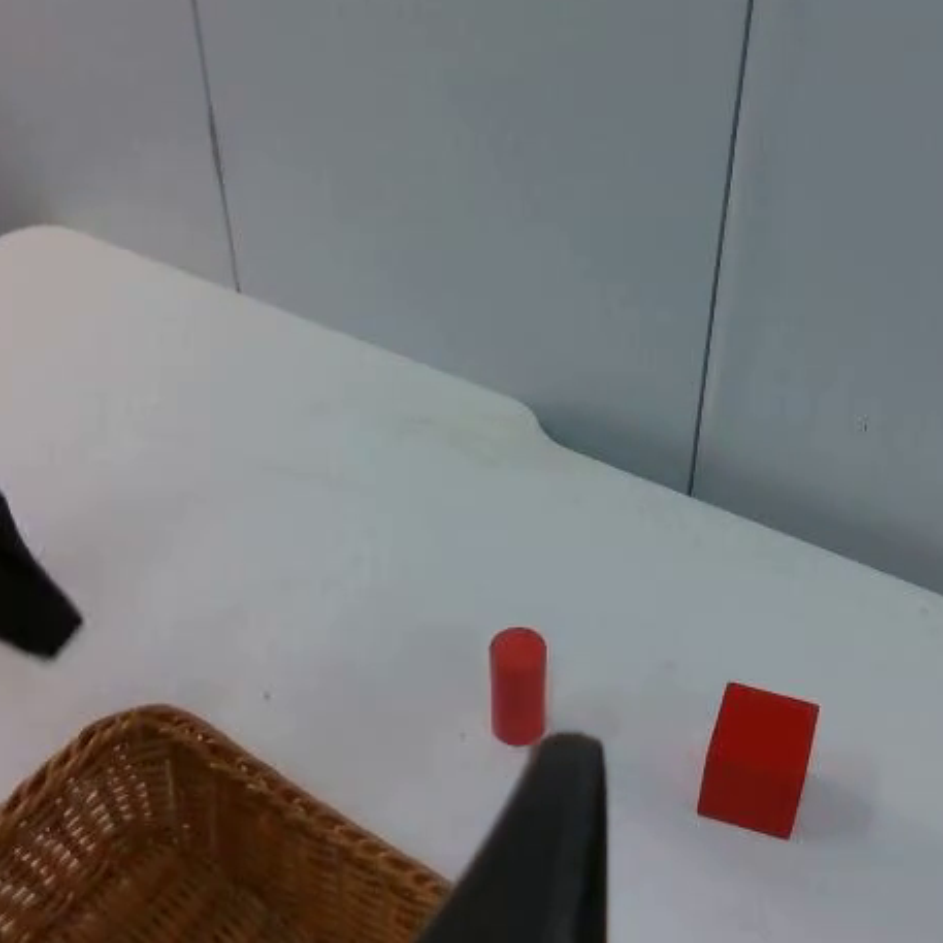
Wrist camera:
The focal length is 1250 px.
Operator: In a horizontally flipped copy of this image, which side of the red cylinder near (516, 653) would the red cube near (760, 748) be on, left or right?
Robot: left
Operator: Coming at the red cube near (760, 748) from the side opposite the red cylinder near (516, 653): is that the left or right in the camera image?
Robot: right
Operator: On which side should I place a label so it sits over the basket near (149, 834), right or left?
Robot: left
